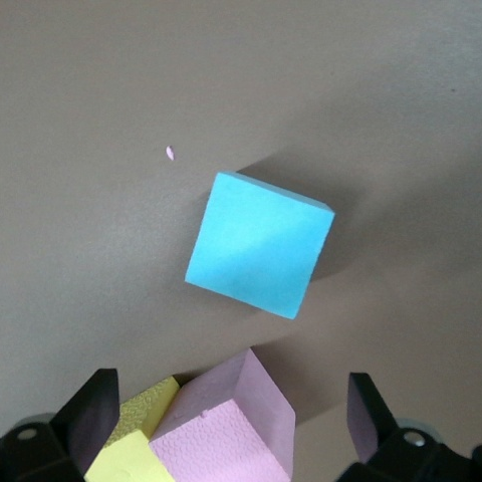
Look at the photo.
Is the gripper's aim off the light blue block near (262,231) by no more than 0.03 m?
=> no
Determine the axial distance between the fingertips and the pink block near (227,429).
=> 4.5 cm
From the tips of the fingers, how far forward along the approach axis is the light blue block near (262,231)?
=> 3.5 cm
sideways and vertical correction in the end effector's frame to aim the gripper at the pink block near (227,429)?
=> left: 0.7 cm and down: 4.3 cm
